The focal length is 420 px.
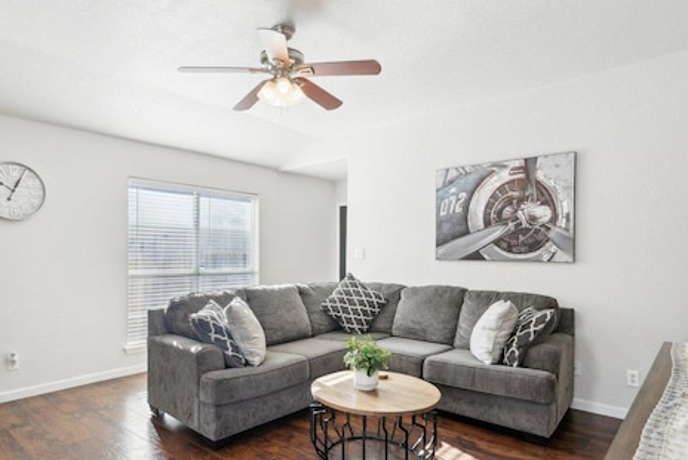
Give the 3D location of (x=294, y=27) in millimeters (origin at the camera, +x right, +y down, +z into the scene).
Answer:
(-309, -1203, 2590)

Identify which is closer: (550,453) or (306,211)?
(550,453)

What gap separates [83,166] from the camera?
3.88m

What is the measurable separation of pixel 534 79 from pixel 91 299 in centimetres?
435

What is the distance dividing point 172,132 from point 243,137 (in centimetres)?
78

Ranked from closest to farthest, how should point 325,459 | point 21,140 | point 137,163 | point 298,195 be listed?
1. point 325,459
2. point 21,140
3. point 137,163
4. point 298,195

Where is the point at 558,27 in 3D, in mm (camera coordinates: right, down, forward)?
(1283, -1220, 2787)

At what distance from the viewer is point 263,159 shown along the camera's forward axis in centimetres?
542

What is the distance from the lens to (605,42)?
9.83 ft

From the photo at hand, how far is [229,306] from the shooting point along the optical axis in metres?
3.00

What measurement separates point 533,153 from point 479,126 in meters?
0.55

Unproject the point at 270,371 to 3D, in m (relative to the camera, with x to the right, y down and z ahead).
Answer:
(-0.51, 0.97, 2.81)

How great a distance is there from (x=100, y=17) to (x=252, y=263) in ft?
11.6

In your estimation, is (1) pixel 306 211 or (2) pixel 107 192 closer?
(2) pixel 107 192

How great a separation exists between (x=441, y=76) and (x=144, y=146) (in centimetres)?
303

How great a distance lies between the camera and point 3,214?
330 cm

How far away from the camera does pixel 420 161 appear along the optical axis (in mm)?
4424

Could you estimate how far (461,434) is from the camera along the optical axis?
116 inches

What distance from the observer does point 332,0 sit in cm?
238

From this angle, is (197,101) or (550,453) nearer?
(550,453)

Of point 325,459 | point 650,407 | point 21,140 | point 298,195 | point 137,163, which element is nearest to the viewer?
point 650,407

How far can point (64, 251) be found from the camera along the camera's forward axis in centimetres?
369

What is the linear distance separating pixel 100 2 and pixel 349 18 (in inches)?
54.5
